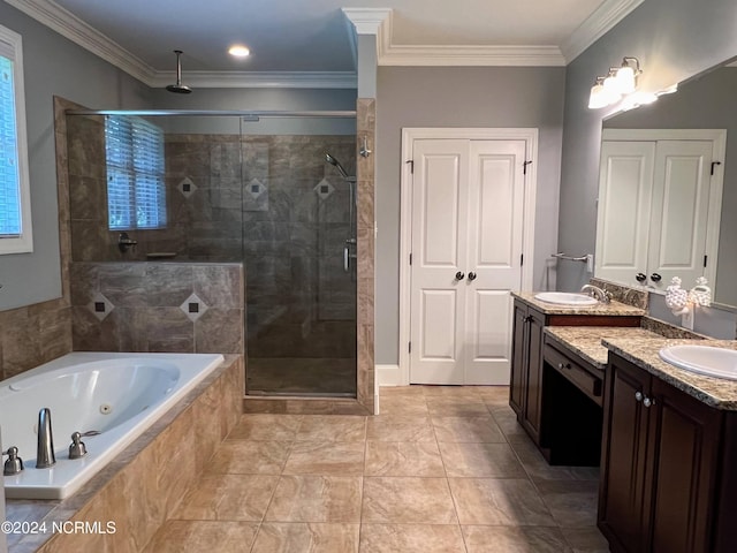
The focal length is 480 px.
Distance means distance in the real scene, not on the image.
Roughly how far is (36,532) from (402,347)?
2857mm

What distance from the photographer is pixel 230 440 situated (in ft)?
9.73

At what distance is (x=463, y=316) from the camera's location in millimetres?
3953

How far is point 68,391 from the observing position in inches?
109

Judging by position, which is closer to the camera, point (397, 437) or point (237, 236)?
point (397, 437)

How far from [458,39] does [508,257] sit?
169cm

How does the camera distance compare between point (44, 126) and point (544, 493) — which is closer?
point (544, 493)

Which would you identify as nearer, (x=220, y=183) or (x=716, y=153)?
(x=716, y=153)

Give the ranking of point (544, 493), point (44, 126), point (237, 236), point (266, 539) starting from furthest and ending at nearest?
point (237, 236) → point (44, 126) → point (544, 493) → point (266, 539)

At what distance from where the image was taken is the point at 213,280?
3.37 metres

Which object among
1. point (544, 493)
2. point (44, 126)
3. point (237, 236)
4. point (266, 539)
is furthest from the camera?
point (237, 236)

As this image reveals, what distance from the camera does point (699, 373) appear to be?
151 cm

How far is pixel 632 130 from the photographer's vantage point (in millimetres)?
2725

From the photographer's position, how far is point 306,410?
11.1ft

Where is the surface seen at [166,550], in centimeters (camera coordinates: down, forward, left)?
(111, 195, 82)

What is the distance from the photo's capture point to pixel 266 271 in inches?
145

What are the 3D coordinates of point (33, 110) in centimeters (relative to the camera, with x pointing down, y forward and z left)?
(-102, 294, 205)

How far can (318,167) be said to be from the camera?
12.2 ft

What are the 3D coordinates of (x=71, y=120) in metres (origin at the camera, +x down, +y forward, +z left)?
(-1.05, 3.23, 2.00)

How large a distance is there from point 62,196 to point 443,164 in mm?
2742

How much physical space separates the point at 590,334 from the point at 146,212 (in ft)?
10.5

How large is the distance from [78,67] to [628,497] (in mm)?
4063

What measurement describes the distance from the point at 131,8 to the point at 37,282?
182 centimetres
